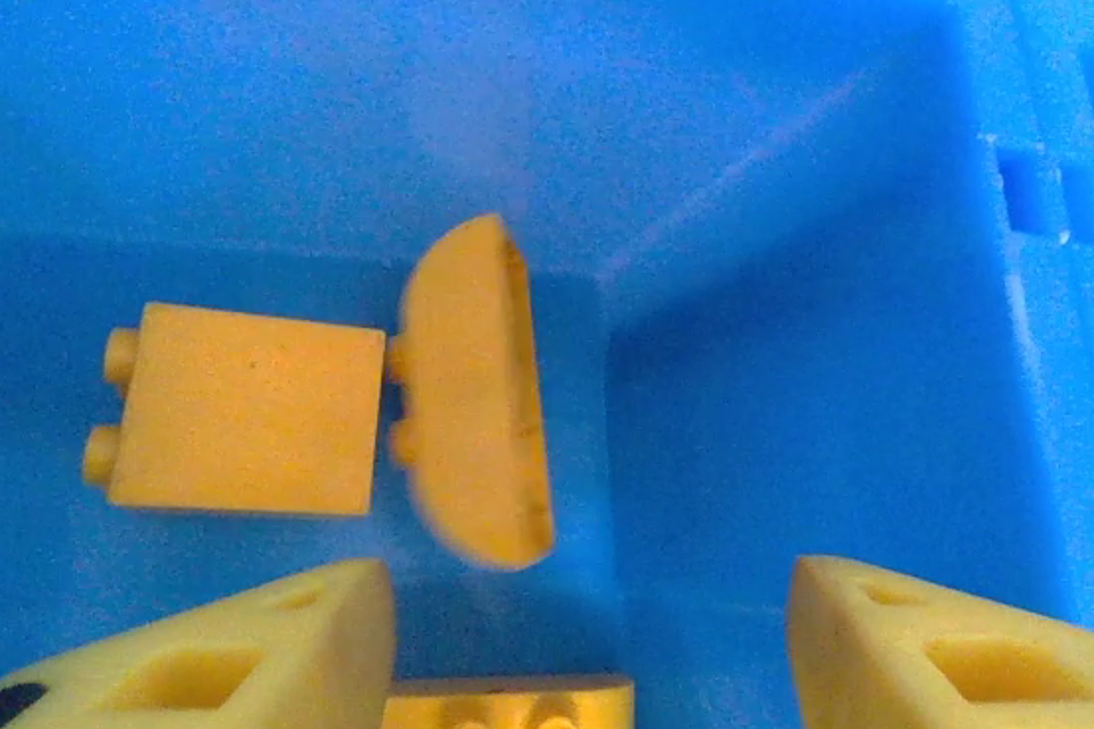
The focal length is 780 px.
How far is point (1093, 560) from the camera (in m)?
0.079
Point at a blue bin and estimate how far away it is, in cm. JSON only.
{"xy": [733, 95], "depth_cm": 10.9}
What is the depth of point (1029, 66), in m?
0.097
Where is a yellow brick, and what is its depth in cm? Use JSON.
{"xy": [249, 411], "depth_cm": 12.2}
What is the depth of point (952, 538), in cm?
9.0
